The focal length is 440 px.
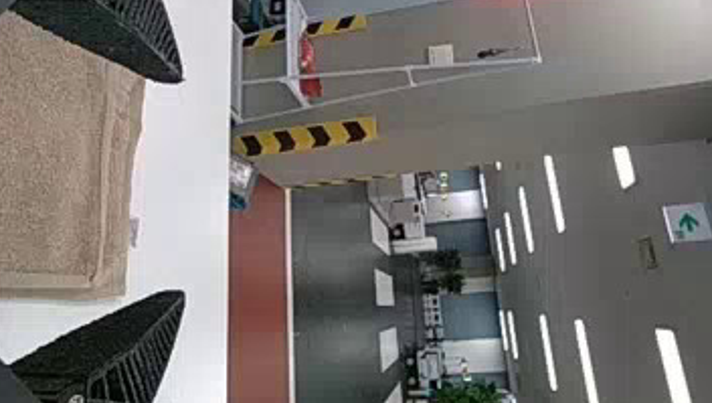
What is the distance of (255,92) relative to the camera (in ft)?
7.840

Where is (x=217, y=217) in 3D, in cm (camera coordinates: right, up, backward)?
(-17.1, -2.0, -54.1)

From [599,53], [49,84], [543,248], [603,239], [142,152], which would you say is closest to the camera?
[49,84]

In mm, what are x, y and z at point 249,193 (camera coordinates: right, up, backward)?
(-543, 43, -2245)

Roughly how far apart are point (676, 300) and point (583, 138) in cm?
171.0

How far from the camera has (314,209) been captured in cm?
400.7

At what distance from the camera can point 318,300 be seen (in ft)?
12.488

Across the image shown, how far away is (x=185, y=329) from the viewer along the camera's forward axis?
1.494 feet

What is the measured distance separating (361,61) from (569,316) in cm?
559.6

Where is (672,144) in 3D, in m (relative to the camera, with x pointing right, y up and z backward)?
(2.197, 0.394, -3.016)

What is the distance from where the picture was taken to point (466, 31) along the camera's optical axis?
2210 millimetres

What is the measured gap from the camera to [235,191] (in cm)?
216.5

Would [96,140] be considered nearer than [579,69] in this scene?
Yes

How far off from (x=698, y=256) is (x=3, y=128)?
362.5 centimetres

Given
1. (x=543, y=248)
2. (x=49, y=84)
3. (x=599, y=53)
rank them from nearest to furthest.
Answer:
1. (x=49, y=84)
2. (x=599, y=53)
3. (x=543, y=248)

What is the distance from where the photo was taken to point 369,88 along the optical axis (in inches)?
88.46

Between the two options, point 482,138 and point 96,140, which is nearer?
point 96,140

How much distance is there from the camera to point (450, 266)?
13969mm

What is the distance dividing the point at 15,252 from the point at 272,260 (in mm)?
2727

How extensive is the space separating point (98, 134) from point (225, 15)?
13.71 inches

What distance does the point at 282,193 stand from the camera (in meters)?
3.230

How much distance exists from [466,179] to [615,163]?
31.113 ft

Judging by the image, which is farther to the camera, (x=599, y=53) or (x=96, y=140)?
(x=599, y=53)
